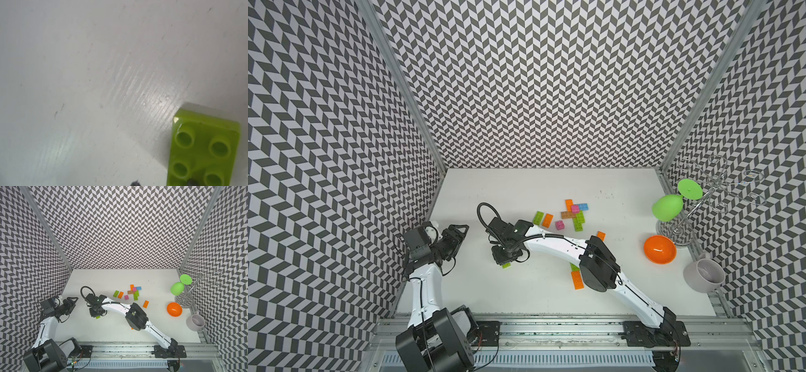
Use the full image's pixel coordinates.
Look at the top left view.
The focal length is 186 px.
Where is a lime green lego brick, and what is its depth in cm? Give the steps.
Pixel: (204, 157)
Opposite edges: (168, 168), (231, 174)
Size in pixels = sqrt((231 - 168)^2 + (174 - 168)^2) = 63 px
True size ≈ 3.0 cm
Depth = focal length * true size / size in pixels = 186 * 3.0 / 63 = 8.9 cm
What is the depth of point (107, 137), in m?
0.12
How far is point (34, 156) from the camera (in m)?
0.16
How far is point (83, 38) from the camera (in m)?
0.11
